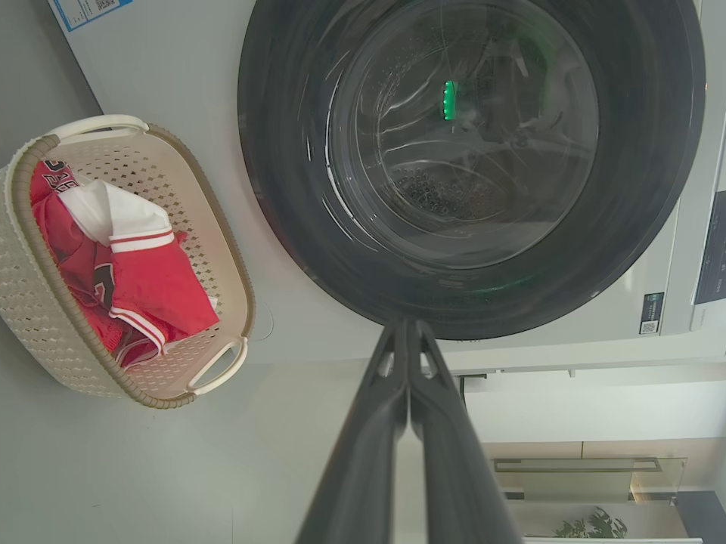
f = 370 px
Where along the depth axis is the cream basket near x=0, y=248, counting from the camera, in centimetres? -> 32.3 centimetres
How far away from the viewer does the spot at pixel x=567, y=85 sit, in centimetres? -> 38.8 centimetres
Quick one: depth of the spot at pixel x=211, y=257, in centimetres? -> 52.2 centimetres
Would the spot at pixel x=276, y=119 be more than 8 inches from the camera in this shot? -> Yes
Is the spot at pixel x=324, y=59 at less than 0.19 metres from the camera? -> No
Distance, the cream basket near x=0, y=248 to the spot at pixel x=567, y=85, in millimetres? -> 562 millimetres
